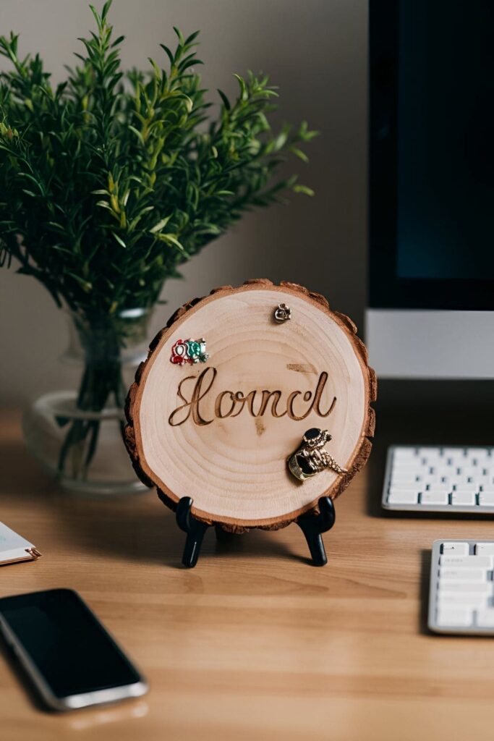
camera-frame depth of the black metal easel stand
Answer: 92.9 centimetres
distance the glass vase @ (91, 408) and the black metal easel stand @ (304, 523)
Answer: 25.4 centimetres
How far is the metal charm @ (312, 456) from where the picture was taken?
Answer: 92.2 centimetres
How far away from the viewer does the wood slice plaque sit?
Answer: 93.7 centimetres
